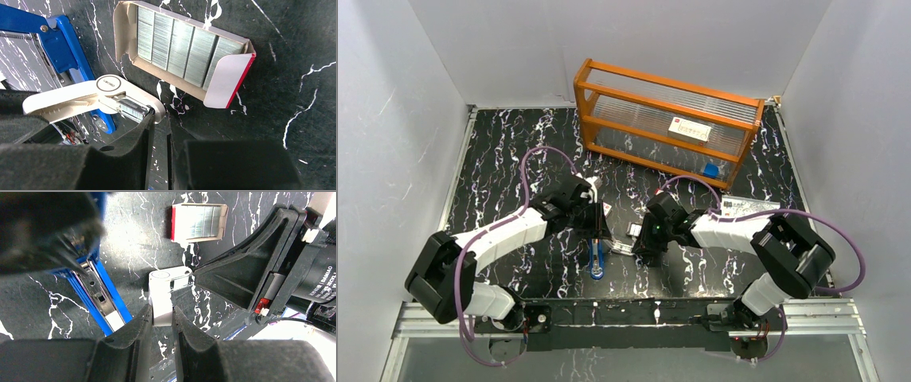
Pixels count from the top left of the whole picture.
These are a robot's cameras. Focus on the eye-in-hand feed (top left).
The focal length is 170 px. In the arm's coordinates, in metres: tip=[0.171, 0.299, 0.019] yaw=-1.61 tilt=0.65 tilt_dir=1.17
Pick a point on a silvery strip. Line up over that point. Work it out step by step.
Silvery strip: at (132, 108)
Where the gripper would land: (159, 116)
Gap right in the image ≈ -0.018 m
Gap up in the image ≈ 0.009 m
Image right, in the arm's axes = (cos(yaw), sin(yaw)) = (cos(-1.61), sin(-1.61)) = (-0.039, -0.999)
Image up, in the arm's axes = (-sin(yaw), cos(yaw)) = (0.999, -0.039)
Move = gap right · image right + gap up · image up = -0.018 · (-0.039, -0.999) + 0.009 · (0.999, -0.039) = (0.010, 0.018) m
New position = tip + move = (0.171, 0.299) + (0.010, 0.018) = (0.181, 0.317) m
Distance to move = √(0.010² + 0.018²) = 0.021 m
Lined up before the move (within 0.02 m)? 0.021 ≥ 0.02, so no
